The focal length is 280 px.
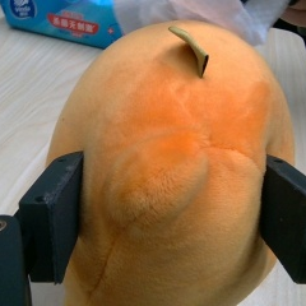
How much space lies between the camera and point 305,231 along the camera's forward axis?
7.0cm

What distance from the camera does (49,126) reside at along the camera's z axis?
0.724ft

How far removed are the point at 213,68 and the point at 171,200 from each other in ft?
0.136

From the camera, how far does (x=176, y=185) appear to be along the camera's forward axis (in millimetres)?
64

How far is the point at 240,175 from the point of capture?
0.240ft

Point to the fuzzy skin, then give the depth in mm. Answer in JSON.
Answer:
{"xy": [177, 172], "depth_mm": 65}

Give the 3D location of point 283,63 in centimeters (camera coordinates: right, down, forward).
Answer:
(16.3, -11.2, 35.1)

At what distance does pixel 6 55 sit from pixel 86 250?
0.283 metres

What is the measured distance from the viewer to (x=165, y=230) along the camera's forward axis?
66mm

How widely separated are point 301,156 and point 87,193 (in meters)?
0.209

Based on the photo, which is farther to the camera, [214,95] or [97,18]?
[97,18]

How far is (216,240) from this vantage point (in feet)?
0.223

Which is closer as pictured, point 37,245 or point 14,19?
point 37,245

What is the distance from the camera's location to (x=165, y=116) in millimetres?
74

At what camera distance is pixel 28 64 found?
0.918ft

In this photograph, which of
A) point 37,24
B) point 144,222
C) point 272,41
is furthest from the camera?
point 272,41

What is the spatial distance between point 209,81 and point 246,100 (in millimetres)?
12

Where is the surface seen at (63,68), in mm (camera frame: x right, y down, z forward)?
(-93, -88, 282)
